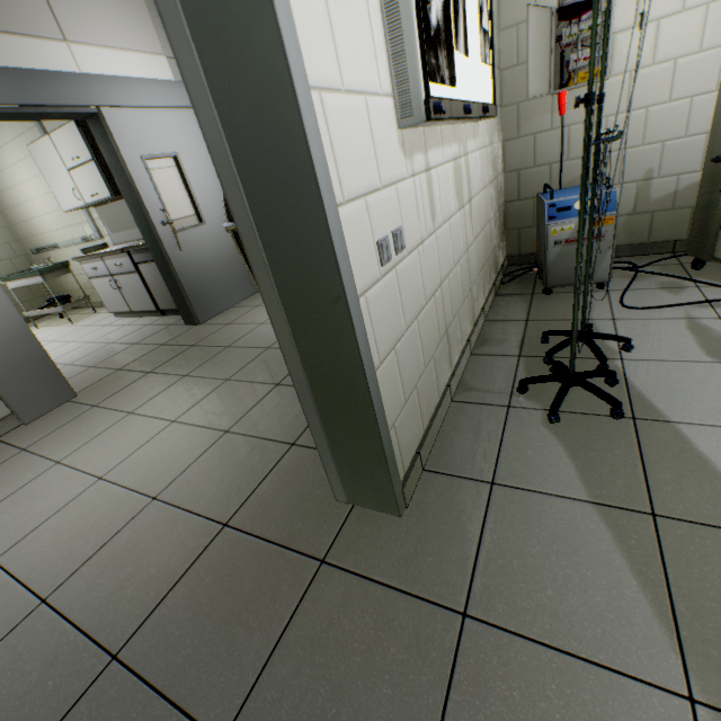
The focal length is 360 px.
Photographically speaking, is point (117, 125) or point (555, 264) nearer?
point (555, 264)

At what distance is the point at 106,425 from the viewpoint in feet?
8.34

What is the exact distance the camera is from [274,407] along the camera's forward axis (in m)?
2.26

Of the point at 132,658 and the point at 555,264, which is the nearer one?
the point at 132,658

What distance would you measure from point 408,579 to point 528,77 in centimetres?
316

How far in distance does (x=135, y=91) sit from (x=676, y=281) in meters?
4.85

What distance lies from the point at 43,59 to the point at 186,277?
6.41 feet

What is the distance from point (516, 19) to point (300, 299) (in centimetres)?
322

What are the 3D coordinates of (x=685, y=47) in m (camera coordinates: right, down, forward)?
(2.20, -2.11, 2.44)

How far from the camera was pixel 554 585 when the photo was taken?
3.49ft

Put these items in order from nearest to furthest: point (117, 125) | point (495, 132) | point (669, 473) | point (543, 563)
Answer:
point (543, 563) < point (669, 473) < point (495, 132) < point (117, 125)

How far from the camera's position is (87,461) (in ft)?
7.19

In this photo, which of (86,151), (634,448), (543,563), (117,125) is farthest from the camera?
(86,151)

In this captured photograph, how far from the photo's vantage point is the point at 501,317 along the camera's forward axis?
266 centimetres

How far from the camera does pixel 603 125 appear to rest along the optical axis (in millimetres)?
2807

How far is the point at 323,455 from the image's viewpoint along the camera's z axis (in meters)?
1.37

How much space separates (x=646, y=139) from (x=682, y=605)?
127 inches

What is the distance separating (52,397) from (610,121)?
4.95 meters

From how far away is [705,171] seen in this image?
7.74ft

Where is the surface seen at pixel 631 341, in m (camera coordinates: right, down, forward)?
(1.53, -0.11, 2.04)

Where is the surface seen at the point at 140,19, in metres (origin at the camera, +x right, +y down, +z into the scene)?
(-2.15, -3.33, 3.52)

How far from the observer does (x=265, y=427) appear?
82.4 inches

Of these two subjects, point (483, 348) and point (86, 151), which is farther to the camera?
point (86, 151)
